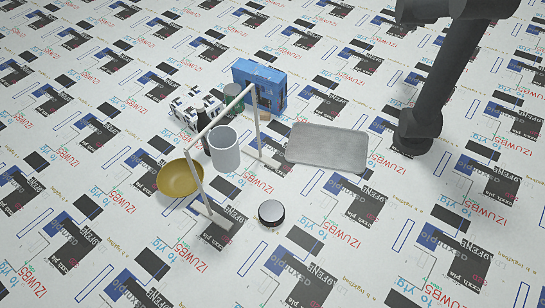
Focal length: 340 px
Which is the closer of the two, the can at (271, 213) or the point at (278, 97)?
can at (271, 213)
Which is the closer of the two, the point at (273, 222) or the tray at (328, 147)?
point at (273, 222)
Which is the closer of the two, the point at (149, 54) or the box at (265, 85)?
box at (265, 85)
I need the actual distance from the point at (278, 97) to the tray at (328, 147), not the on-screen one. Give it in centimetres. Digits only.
26
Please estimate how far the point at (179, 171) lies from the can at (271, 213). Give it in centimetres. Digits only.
38
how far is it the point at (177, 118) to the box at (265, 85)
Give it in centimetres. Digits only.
38
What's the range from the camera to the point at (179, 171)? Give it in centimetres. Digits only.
119
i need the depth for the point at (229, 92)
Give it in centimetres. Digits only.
129
